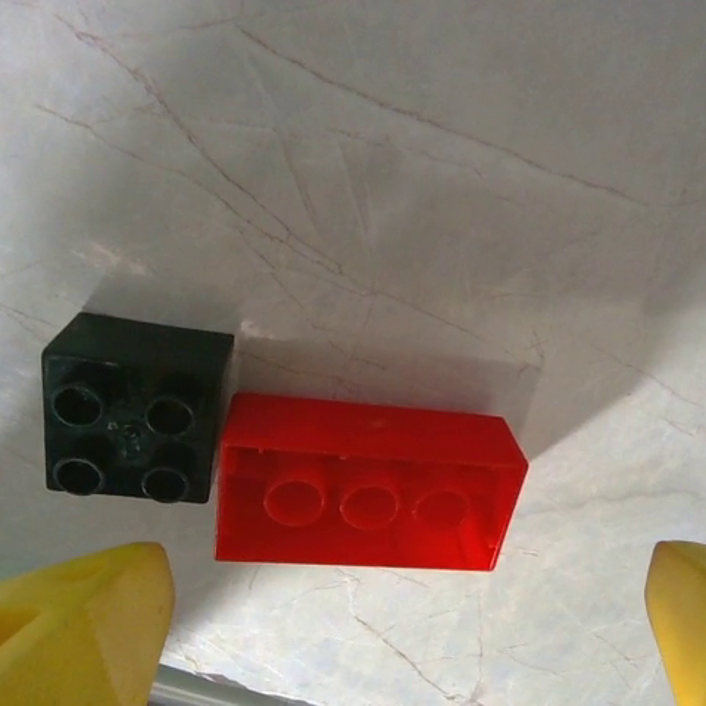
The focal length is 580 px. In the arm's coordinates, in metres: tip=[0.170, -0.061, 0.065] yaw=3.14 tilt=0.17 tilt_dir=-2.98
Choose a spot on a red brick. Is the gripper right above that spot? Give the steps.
Red brick: pixel (369, 487)
Spot straight below the gripper: (380, 457)
Gap right in the picture ≈ -0.003 m
Gap up in the picture ≈ -0.007 m
Picture right, in the arm's axes = (cos(yaw), sin(yaw)) = (cos(3.14), sin(3.14)) = (-1.000, 0.002)
Picture up, in the arm's axes = (-sin(yaw), cos(yaw)) = (-0.002, -1.000)
Move = gap right * picture right + gap up * picture up = -0.003 * (-1.000, 0.002) + (-0.007) * (-0.002, -1.000) = (0.003, 0.007) m
Goal = tip + move = (0.170, -0.061) + (0.003, 0.007) = (0.173, -0.054) m
Distance to move = sqrt(0.003^2 + 0.007^2) = 0.008 m
Lined up (within 0.02 m)? 0.008 < 0.02, so yes
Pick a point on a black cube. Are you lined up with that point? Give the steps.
Black cube: pixel (134, 411)
Spot straight below the gripper: (380, 457)
Gap right in the picture ≈ -0.047 m
Gap up in the picture ≈ 0.015 m
Picture right, in the arm's axes = (cos(yaw), sin(yaw)) = (cos(3.14), sin(3.14)) = (-1.000, 0.002)
Picture up, in the arm's axes = (-sin(yaw), cos(yaw)) = (-0.002, -1.000)
Move = gap right * picture right + gap up * picture up = -0.047 * (-1.000, 0.002) + 0.015 * (-0.002, -1.000) = (0.047, -0.015) m
Goal = tip + move = (0.170, -0.061) + (0.047, -0.015) = (0.217, -0.076) m
Distance to move = sqrt(0.047^2 + (-0.015)^2) = 0.049 m
Lined up (within 0.02 m)? 0.049 >= 0.02, so no
